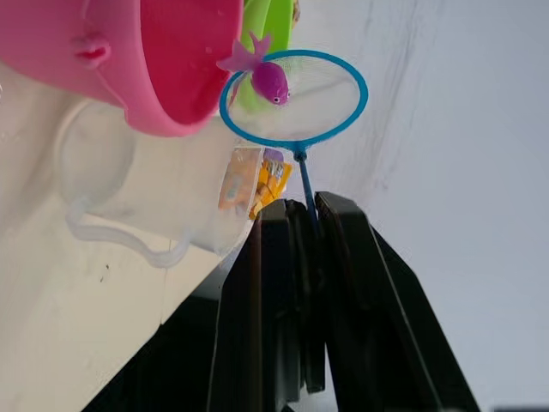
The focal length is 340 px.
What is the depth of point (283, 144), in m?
0.159
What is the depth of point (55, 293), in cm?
20.8
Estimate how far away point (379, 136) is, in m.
0.740
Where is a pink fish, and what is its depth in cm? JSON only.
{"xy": [267, 79], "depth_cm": 16.7}
